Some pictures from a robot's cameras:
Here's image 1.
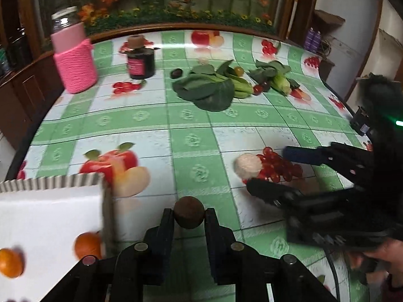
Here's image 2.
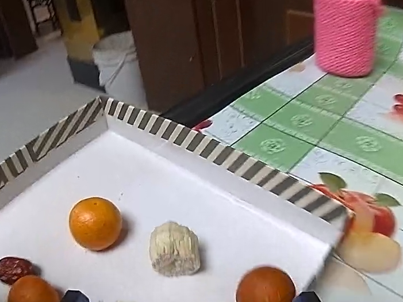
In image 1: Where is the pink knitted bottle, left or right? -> Left
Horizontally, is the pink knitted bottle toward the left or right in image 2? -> Right
